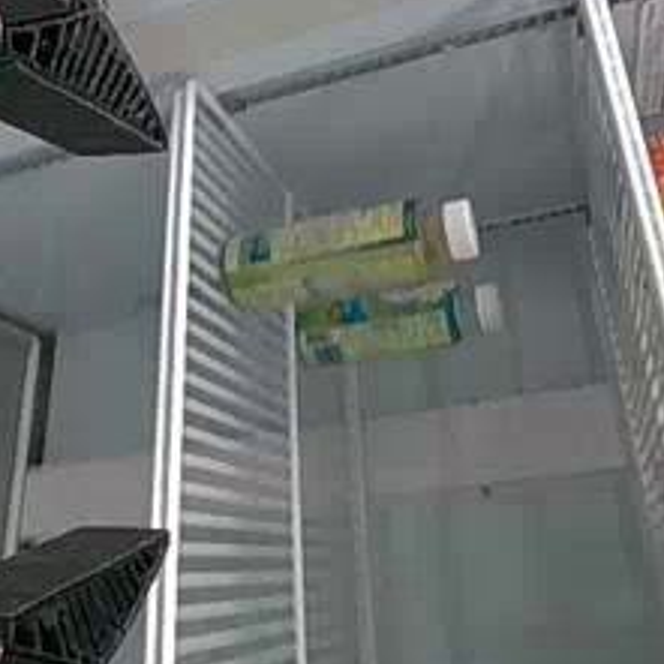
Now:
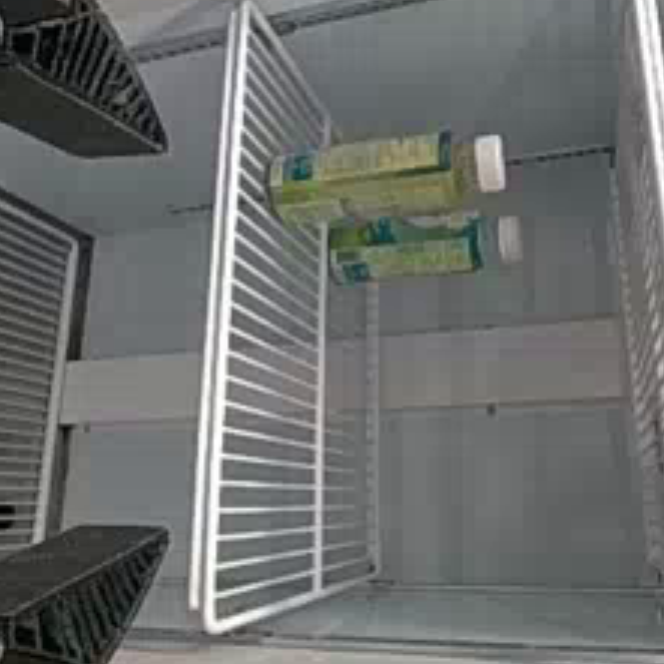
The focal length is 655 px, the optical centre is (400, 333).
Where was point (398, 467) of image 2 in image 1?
[389, 562]
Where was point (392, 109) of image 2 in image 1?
[355, 182]
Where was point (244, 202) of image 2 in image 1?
[197, 289]
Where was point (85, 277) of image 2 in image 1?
[47, 378]
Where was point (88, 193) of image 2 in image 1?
[45, 290]
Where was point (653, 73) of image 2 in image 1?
[626, 121]
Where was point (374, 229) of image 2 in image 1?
[343, 308]
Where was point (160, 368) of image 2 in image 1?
[127, 470]
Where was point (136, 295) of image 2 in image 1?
[101, 393]
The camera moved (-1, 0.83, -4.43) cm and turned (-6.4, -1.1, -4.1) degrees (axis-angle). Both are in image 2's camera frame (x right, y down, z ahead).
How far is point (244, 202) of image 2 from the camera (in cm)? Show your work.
In image 1: (197, 289)
Lens distortion: small
Corrected for the turn = (197, 289) rotated by (6.4, 1.1, 4.1) degrees = (214, 201)
Shift in x = 214 - 244 = -30 px
Pixels from centre = 214 - 400 = -186 px
Depth = (focal length * move right - pixels from centre * move ahead) / shift = (655 * (-1) - (-186) * (-4.43)) / (-30) = (-655 - 823.98) / (-30) = -1478.98 / (-30) = 49.3 cm
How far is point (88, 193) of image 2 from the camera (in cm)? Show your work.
In image 1: (45, 290)
Lens distortion: small
Corrected for the turn = (45, 290) rotated by (6.4, 1.1, 4.1) degrees = (62, 191)
Shift in x = 62 - 88 = -26 px
Pixels from centre = 62 - 400 = -338 px
Depth = (focal length * move right - pixels from centre * move ahead) / shift = (655 * (-1) - (-338) * (-4.43)) / (-26) = (-655 - 1497.34) / (-26) = -2152.34 / (-26) = 82.8 cm
